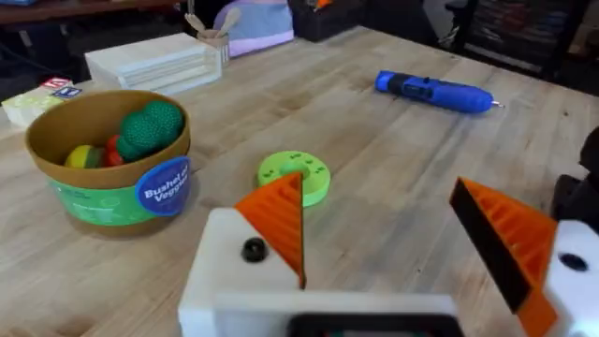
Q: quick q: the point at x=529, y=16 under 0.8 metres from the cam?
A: no
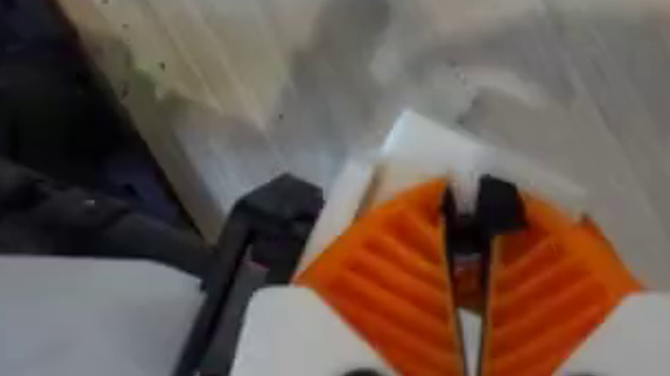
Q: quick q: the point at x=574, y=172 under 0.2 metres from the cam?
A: no
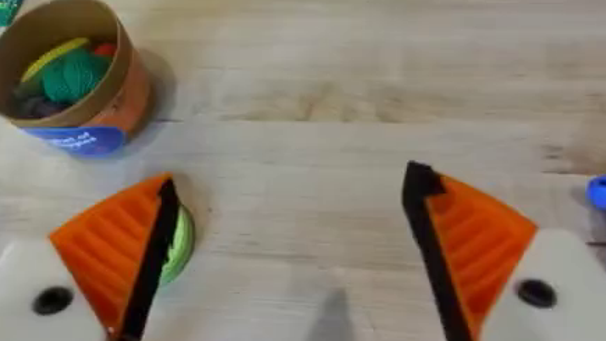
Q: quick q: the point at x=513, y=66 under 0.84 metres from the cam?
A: yes
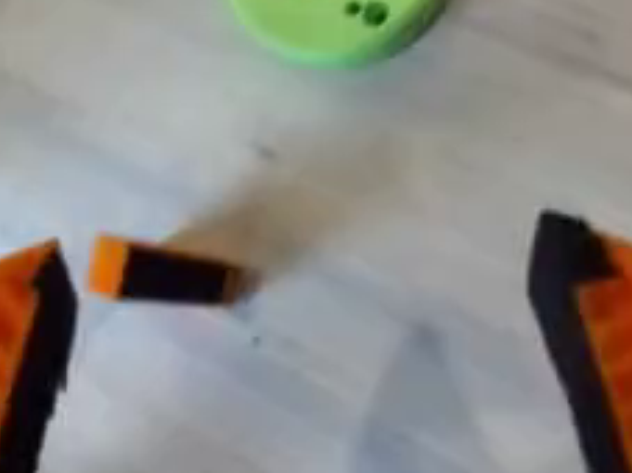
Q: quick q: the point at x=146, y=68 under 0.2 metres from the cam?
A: no
